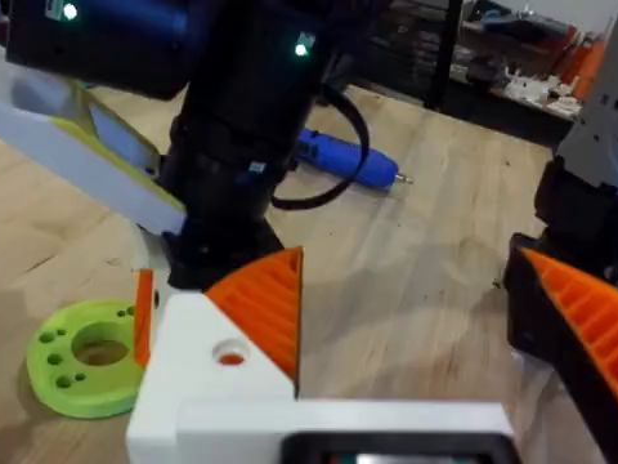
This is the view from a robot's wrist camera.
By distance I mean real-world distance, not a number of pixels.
| point x=104, y=29 → point x=580, y=315 length | 17.4 centimetres |
| point x=147, y=420 → point x=83, y=411 length | 22.9 centimetres |
| point x=406, y=271 → point x=271, y=317 length | 37.5 centimetres |
| proximity winner point x=104, y=29 vs point x=147, y=420 | Point x=147, y=420 |
